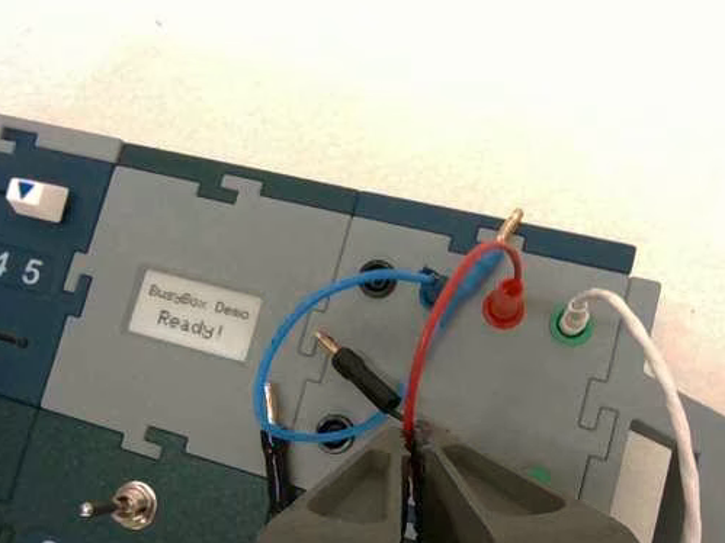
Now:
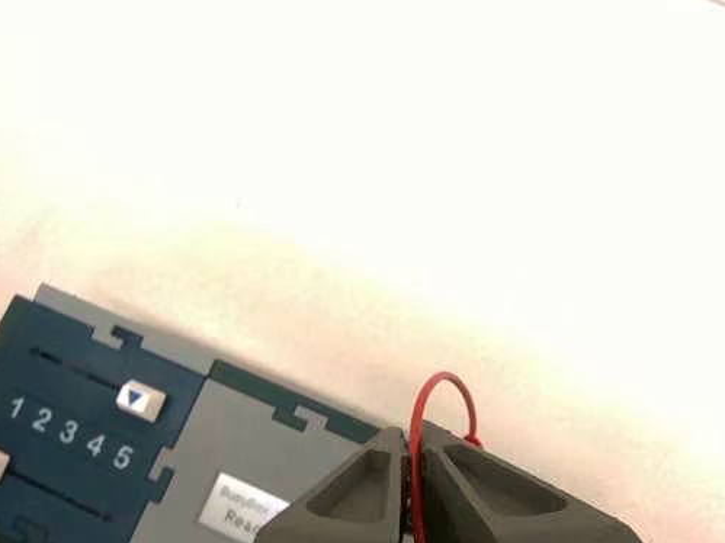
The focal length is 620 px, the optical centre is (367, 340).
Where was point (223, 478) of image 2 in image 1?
[149, 275]
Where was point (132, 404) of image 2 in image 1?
[25, 197]
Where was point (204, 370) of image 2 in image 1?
[111, 158]
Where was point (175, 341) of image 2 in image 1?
[73, 133]
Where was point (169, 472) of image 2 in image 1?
[86, 279]
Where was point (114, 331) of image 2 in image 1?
[3, 134]
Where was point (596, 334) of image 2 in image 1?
[592, 85]
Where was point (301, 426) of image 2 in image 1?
[231, 197]
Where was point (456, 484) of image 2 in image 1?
on the gripper
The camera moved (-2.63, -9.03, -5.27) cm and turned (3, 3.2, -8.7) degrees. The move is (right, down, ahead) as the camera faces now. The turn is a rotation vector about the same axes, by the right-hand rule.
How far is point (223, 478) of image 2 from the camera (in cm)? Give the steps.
In image 1: (149, 275)
Lens distortion: small
Corrected for the turn = (149, 275) rotated by (-3, -3.2, 8.7) degrees = (121, 271)
Shift in y = 271 - 478 = -207 px
Pixels from centre = 271 - 340 = -69 px
Depth = (focal length * move down - pixels from centre * move ahead) / shift = (620 * (-9.03) - (-69) * (-5.27)) / (-207) = (-5598.6 - 363.63) / (-207) = -5962.23 / (-207) = 28.8 cm
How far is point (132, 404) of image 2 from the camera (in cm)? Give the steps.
In image 1: (25, 197)
Lens distortion: small
Corrected for the turn = (25, 197) rotated by (-3, -3.2, 8.7) degrees = (7, 173)
Shift in y = 173 - 404 = -231 px
Pixels from centre = 173 - 340 = -167 px
Depth = (focal length * move down - pixels from centre * move ahead) / shift = (620 * (-9.03) - (-167) * (-5.27)) / (-231) = (-5598.6 - 880.09) / (-231) = -6478.69 / (-231) = 28.0 cm
